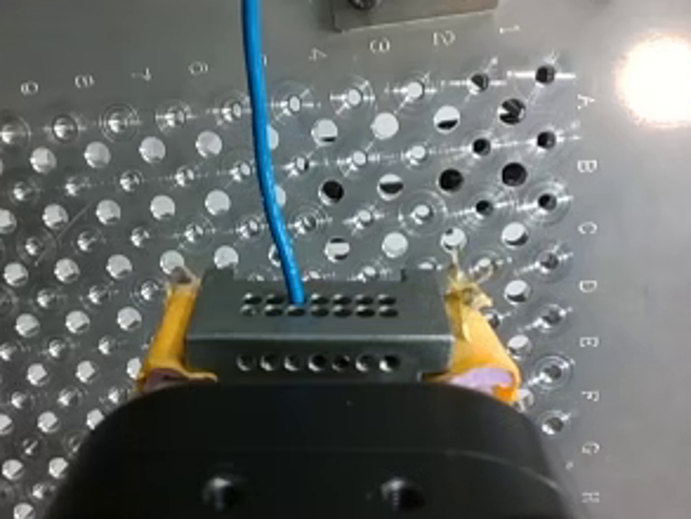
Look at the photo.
[request] Any idea how far the spot at <104, 123> is from the connector at pixel <314, 331>? Use inches. Reply in plain English.
[reply] The distance of the spot at <104, 123> from the connector at pixel <314, 331> is about 6.7 inches.
[request] Depth estimate for the connector at pixel <314, 331>, please. Use inches. Reply in plain English.
[reply] The connector at pixel <314, 331> appears at a camera distance of 4.3 inches.
[request] In this picture, how far from the camera is the spot at <145, 154>? Use inches. Reply in plain English.
[reply] Relative to the camera, the spot at <145, 154> sits at a depth of 9.8 inches.
[request] does the spot at <645, 38> exceed 14 inches in distance from the camera
(yes/no)
[reply] no
[request] So how far away from us is the spot at <430, 218> in this picture? Use inches. Reply in plain English.
[reply] The spot at <430, 218> has a depth from the camera of 9.9 inches.
[request] If I'm looking through this camera, how far away is the spot at <10, 116>? Use inches. Reply in plain English.
[reply] The z-distance from the camera to the spot at <10, 116> is 9.8 inches.
